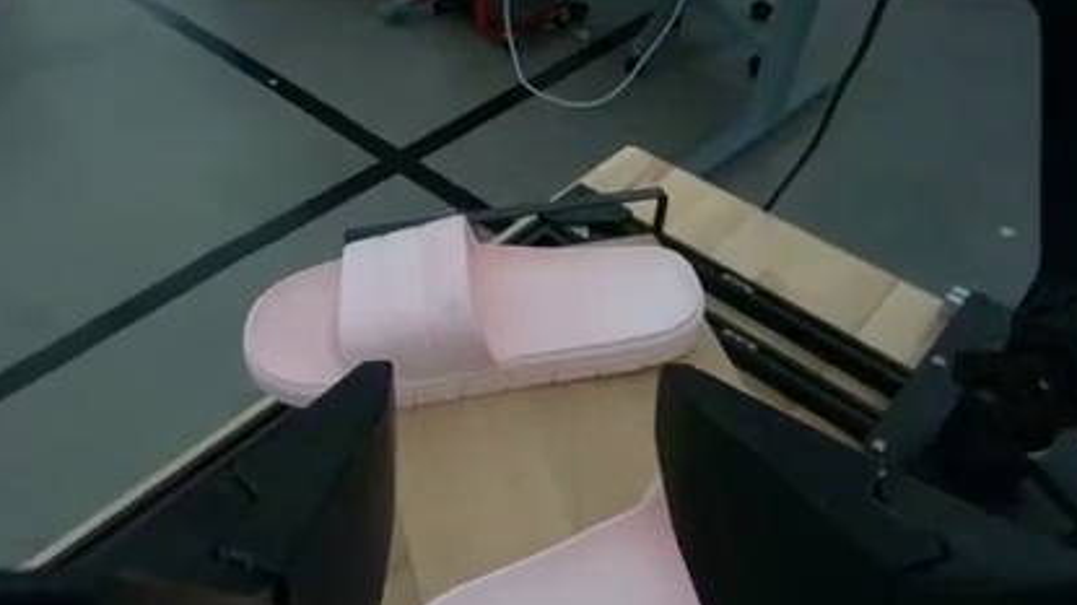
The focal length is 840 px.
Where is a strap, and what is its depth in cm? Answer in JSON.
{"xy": [408, 323], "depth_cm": 41.2}
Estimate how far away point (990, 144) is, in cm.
232.3
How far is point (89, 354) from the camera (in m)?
1.739
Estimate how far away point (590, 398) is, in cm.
44.5
